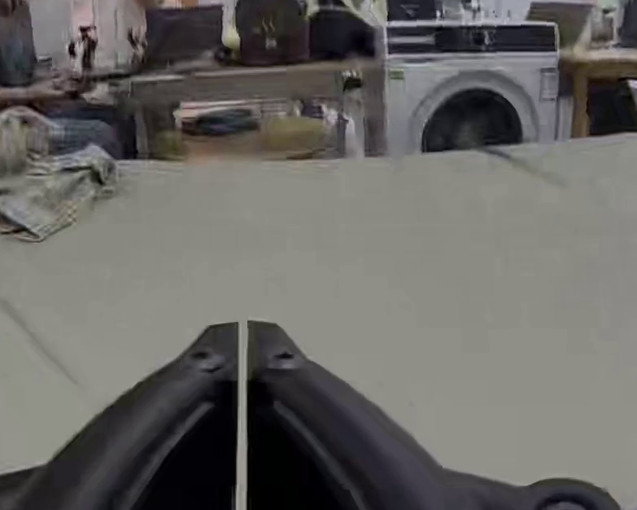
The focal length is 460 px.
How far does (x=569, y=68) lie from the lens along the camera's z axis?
50.78 inches

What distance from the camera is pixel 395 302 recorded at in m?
0.486

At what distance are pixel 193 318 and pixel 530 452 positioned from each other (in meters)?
0.324

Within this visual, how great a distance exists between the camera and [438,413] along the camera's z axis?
0.350 meters

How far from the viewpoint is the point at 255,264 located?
563 millimetres

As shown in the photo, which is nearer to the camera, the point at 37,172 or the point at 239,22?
the point at 37,172

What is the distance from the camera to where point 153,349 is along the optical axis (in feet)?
1.342

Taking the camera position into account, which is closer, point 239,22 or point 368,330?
point 368,330

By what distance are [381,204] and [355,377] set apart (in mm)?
388

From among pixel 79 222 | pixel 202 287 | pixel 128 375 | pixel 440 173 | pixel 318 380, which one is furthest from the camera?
pixel 440 173

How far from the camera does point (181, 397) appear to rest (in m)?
0.087

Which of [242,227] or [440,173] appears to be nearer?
[242,227]

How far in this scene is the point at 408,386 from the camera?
37.7cm

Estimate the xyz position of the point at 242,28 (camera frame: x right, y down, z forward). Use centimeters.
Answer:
(-21.5, -66.5, 124.3)

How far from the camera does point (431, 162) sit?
2.983 ft

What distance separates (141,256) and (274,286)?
0.603 feet

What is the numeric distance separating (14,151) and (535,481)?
853 mm

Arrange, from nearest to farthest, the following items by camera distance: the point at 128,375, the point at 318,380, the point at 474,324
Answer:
the point at 318,380 < the point at 128,375 < the point at 474,324

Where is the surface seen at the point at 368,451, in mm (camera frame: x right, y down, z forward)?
(9, 34, 76)

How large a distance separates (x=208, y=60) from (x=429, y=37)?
0.704m

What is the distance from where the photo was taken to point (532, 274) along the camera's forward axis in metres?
0.514

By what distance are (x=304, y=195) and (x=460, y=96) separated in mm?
815

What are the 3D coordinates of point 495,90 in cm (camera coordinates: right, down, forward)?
(55.6, -46.5, 130.7)
